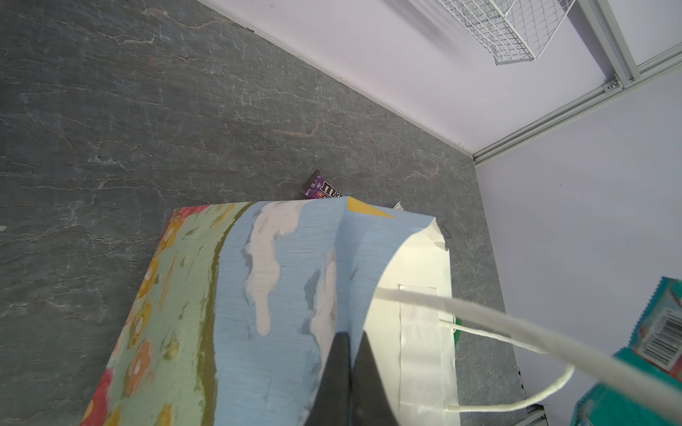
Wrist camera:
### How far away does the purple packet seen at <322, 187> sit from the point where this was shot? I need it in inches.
Looks like 17 inches.

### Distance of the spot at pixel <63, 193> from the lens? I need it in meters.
Approximately 0.25 meters.

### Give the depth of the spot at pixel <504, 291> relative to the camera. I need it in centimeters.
About 71 centimeters from the camera.

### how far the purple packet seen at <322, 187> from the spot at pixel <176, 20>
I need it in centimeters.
My estimate is 34 centimeters.

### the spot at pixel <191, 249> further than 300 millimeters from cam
No

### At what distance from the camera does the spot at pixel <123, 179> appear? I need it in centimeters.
Looks like 28 centimeters.

